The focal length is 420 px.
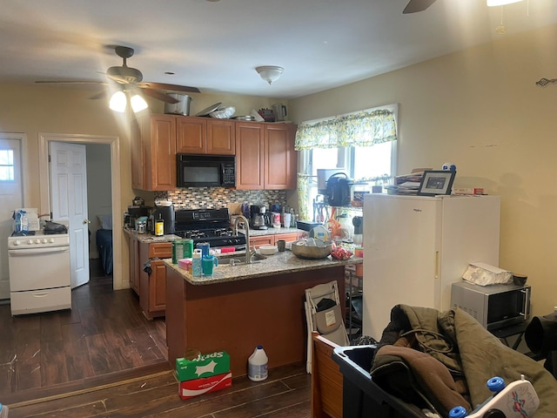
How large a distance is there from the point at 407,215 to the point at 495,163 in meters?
0.90

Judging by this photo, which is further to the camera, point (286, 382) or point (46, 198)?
point (46, 198)

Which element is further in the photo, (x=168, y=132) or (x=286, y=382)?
(x=168, y=132)

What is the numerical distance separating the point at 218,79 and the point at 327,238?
2266 mm

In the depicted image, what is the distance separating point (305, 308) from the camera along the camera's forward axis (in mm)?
3299

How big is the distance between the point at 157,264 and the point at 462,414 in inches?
149

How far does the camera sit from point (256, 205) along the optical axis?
18.5 feet

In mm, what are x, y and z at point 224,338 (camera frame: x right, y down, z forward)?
(-404, 975, 3152)

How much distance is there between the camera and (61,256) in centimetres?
468

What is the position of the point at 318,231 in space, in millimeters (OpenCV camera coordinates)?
(354, 194, 3660)

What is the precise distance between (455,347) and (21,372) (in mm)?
3292

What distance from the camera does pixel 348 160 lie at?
4770 mm

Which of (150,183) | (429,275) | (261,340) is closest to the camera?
(429,275)

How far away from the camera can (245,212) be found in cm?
569

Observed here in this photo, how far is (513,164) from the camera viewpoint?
307 centimetres

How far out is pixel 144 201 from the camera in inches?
219

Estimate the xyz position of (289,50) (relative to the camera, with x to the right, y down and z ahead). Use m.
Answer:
(0.09, -1.32, 3.48)

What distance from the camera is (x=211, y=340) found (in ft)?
10.2

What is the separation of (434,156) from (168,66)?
265cm

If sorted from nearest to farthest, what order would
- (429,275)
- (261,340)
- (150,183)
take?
(429,275) < (261,340) < (150,183)

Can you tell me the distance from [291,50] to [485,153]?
1767 millimetres

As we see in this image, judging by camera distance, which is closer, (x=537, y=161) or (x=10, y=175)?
(x=537, y=161)

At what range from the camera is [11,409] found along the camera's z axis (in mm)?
2729
